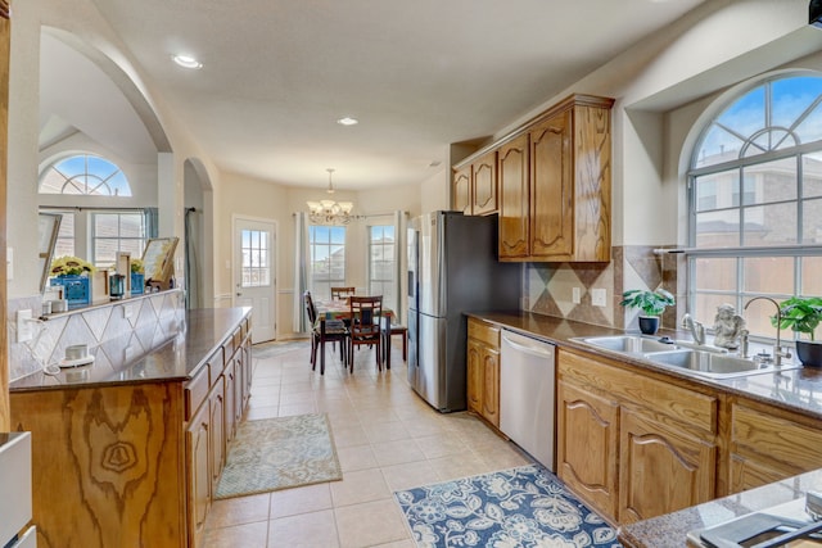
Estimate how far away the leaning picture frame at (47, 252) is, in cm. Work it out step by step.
Endpoints: (43, 212), (43, 294)
Actual span: about 36.9 cm
Span in the image = 294 - 212 = 82 px
Focal length: about 390 px
Distance from the camera = focal length * actual span / span in the image = 390 * 36.9 / 82 = 175.5 cm
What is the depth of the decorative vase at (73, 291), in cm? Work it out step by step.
Endpoints: (49, 285), (91, 285)
Actual span: about 21.5 cm
Span in the image = 91 - 49 = 42 px
Distance from the camera = focal length * actual span / span in the image = 390 * 21.5 / 42 = 199.6 cm
